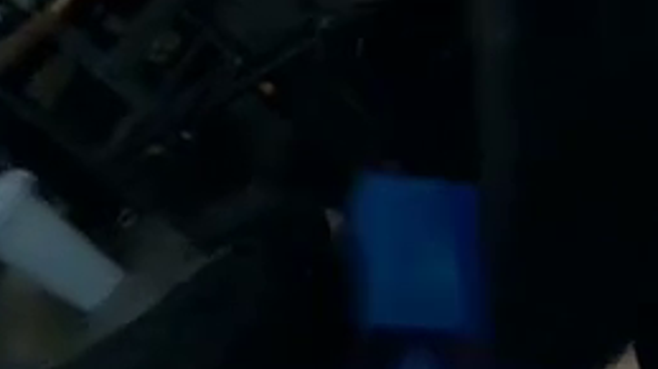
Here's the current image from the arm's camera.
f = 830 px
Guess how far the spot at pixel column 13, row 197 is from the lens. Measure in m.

Roughly 3.402 meters

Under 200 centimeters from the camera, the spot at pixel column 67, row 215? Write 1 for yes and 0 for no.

0

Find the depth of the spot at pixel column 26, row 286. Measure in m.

Roughly 4.427 meters

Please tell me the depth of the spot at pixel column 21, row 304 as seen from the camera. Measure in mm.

Roughly 4328 millimeters

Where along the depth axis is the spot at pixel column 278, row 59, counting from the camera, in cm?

Roughly 250.9 centimeters

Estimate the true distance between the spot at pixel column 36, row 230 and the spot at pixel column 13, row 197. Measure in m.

Roughly 0.160 meters

